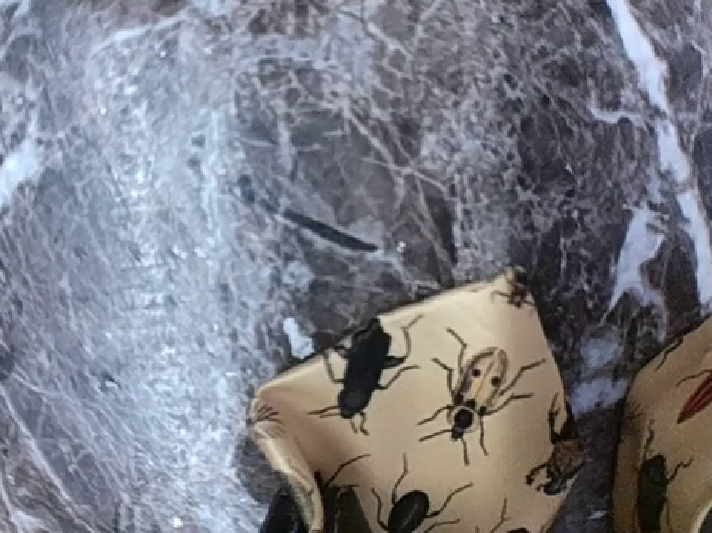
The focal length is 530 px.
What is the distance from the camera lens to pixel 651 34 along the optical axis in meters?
0.09

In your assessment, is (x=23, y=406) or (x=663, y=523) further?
(x=23, y=406)

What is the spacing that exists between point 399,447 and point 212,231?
0.05m

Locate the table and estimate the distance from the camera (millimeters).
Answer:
(142, 178), 88 millimeters

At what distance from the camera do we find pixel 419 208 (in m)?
0.09

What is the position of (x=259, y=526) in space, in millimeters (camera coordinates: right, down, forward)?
(-19, 55, 101)

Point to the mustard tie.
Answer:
(449, 410)

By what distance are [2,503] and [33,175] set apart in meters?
0.08

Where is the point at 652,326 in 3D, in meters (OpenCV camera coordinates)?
(0.060, 0.013, 0.095)

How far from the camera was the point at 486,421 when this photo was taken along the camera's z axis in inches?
3.62

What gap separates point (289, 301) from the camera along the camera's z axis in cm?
9.2

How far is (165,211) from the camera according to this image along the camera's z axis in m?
0.09

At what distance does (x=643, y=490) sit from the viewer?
80 mm

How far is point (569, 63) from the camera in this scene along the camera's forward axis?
86 millimetres

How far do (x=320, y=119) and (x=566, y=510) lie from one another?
3.78 inches

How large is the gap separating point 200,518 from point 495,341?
71 millimetres

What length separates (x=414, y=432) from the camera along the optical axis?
91mm

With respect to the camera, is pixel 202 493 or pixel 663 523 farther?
pixel 202 493
